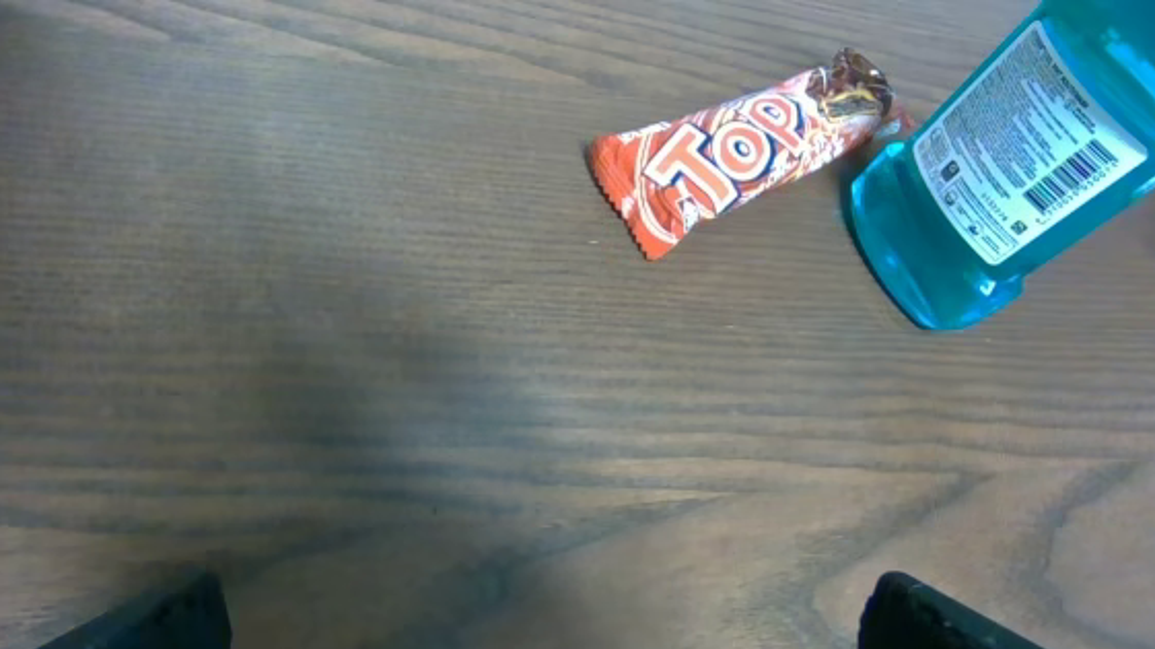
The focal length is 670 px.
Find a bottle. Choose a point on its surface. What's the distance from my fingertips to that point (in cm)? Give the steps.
Where the fingertips would meet: pixel (533, 608), depth ~ 9.5 cm
Bottle: pixel (1059, 134), depth ~ 20.7 cm
Ahead = object depth - fingertip depth = 20.7 - 9.5 = 11.2 cm
Right of the fingertips ~ 16.3 cm
Down from the fingertips ~ -10.8 cm
Straight-line distance = sqrt(ahead**2 + right**2 + down**2) = sqrt(11.2**2 + 16.3**2 + (-10.8)**2) = 22.5 cm
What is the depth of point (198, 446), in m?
0.18
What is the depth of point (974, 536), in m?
0.23
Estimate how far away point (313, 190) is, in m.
0.23
